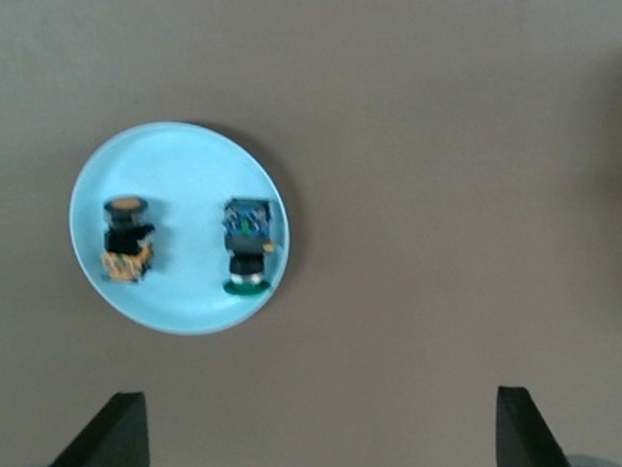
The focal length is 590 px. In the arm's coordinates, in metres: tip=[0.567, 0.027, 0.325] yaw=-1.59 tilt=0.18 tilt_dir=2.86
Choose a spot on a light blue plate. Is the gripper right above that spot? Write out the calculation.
Light blue plate: pixel (186, 170)
Spot straight below the gripper: (368, 148)
Error right in the picture ≈ -0.155 m
Error up in the picture ≈ -0.016 m
Picture right, in the arm's axes = (cos(yaw), sin(yaw)) = (cos(-1.59), sin(-1.59)) = (-0.019, -1.000)
Picture up, in the arm's axes = (-sin(yaw), cos(yaw)) = (1.000, -0.019)
Move = error right × picture right + error up × picture up = -0.155 × (-0.019, -1.000) + (-0.016) × (1.000, -0.019) = (-0.013, 0.155) m
Goal = tip + move = (0.567, 0.027) + (-0.013, 0.155) = (0.554, 0.182) m
Length of the move = √((-0.013)² + 0.155²) = 0.156 m
Lined up (within 0.02 m)? 0.156 ≥ 0.02, so no
